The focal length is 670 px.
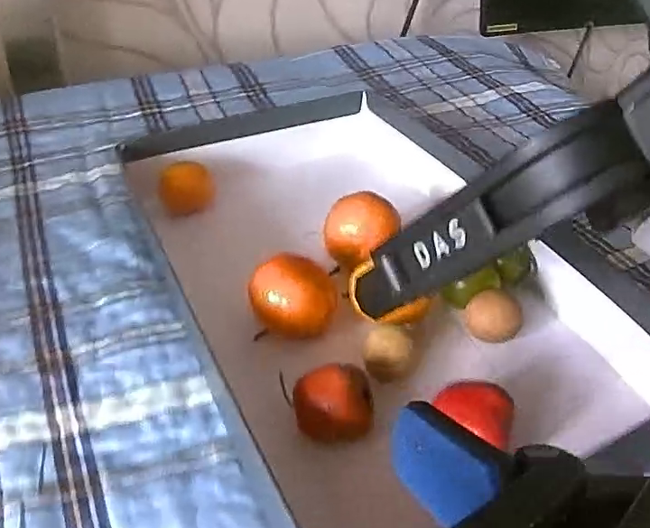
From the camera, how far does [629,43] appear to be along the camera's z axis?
0.93 meters

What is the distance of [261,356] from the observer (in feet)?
0.98

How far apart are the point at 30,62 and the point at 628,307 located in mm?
546

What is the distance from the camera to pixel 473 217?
17.5 cm

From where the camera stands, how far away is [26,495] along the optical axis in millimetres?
238

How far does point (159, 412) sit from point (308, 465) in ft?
0.24

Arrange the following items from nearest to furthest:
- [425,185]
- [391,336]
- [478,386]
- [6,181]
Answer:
[478,386]
[391,336]
[425,185]
[6,181]

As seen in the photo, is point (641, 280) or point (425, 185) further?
point (425, 185)

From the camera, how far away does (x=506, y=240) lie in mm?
169

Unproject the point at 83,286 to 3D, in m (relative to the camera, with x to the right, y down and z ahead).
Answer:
(-0.129, 0.012, 0.347)

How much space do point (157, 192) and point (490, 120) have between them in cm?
26.8

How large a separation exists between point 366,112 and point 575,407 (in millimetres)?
255

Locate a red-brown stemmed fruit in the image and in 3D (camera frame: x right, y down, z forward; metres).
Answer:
(331, 402), at (0.003, 0.051, 0.245)

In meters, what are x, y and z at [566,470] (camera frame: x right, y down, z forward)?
(0.039, 0.032, 0.098)

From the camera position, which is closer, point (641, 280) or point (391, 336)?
point (391, 336)

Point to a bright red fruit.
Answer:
(476, 412)

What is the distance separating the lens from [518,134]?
1.617 feet

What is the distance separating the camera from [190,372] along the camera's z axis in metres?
0.30

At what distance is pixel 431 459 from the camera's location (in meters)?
0.12
